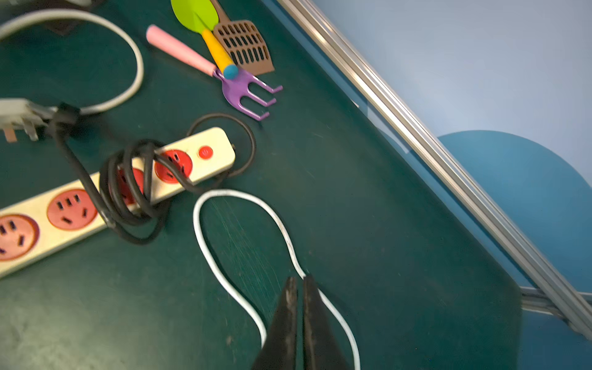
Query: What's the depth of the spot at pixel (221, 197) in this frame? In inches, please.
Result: About 11.6 inches from the camera.
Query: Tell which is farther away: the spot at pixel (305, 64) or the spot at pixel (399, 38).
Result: The spot at pixel (305, 64) lies farther out.
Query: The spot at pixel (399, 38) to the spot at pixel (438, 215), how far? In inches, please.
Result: My estimate is 13.3 inches.
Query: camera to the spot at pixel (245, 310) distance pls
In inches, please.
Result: Around 10.3 inches.
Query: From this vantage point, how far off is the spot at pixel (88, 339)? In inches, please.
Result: 8.1 inches.
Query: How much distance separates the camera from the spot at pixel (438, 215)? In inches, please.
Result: It's about 17.6 inches away.
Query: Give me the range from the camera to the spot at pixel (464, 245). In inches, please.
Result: It's roughly 17.5 inches from the lens.
